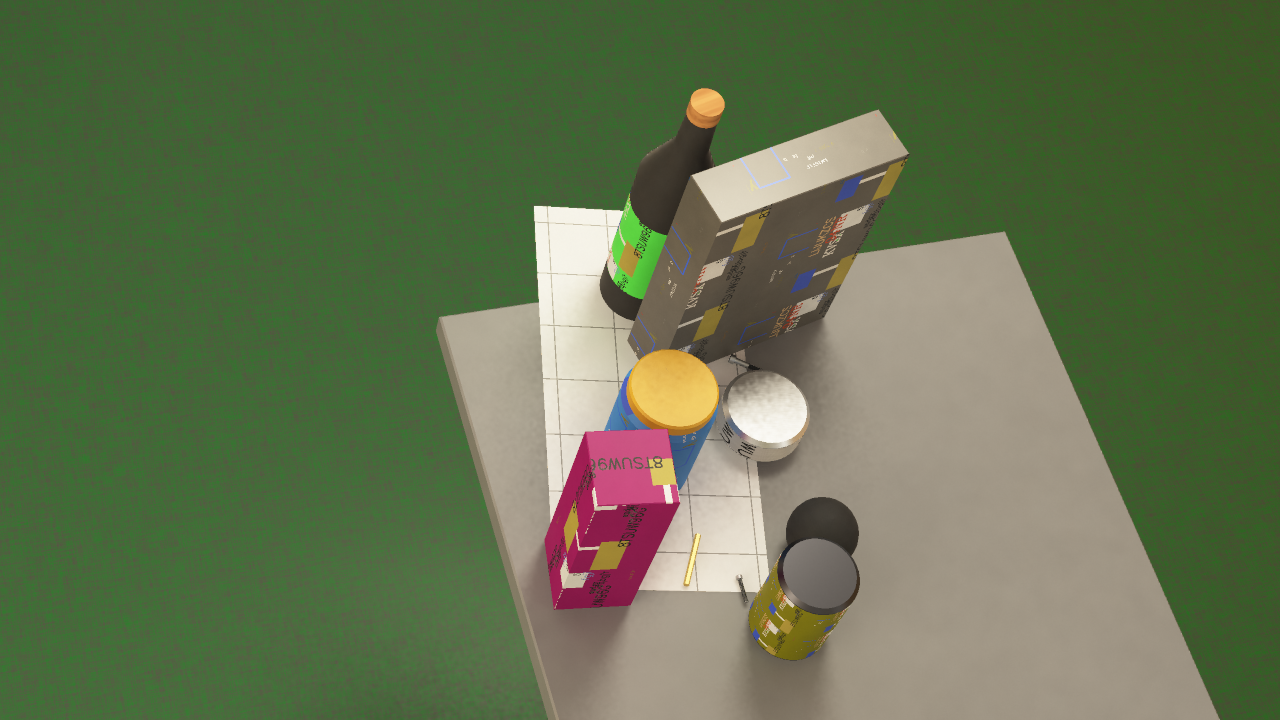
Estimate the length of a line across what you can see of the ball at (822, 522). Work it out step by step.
Physical size ≈ 6.3 cm
Edges: (789, 517), (858, 529)
Size in pixels = √((858 - 789)² + (529 - 517)²) = 70 px
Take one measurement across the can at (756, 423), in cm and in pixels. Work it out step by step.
Physical size ≈ 8.9 cm
Edges: (739, 454), (785, 377)
Size in pixels = √((785 - 739)² + (454 - 377)²) = 90 px
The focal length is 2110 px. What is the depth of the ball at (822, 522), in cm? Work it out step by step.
Depth = focal length × physical size / size in pixels = 2110 × 6.3 / 70 = 189.9 cm
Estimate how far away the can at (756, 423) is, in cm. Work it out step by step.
Depth = focal length × physical size / size in pixels = 2110 × 8.9 / 90 = 208.7 cm
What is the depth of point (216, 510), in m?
2.673
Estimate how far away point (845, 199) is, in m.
1.874
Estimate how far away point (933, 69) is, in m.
3.295
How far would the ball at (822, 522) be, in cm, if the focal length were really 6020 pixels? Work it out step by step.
Depth = focal length × physical size / size in pixels = 6020 × 6.3 / 70 = 541.8 cm
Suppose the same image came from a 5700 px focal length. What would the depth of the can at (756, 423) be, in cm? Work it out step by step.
Depth = focal length × physical size / size in pixels = 5700 × 8.9 / 90 = 563.7 cm
